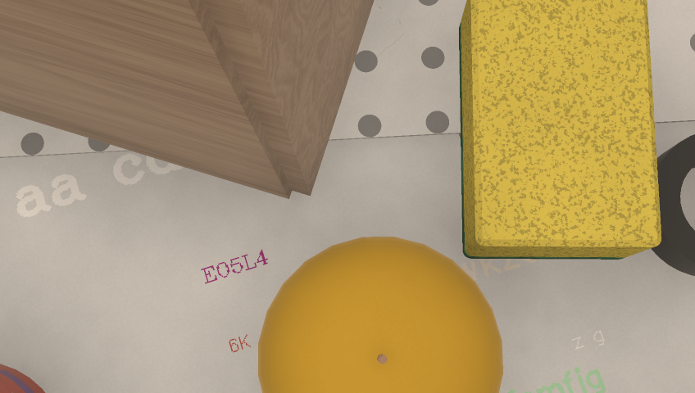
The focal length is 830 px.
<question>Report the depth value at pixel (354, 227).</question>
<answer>Depth: 31.2 cm.</answer>
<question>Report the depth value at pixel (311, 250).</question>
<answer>Depth: 31.1 cm.</answer>
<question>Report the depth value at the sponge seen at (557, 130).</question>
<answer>Depth: 27.5 cm.</answer>
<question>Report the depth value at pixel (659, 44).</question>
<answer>Depth: 32.1 cm.</answer>
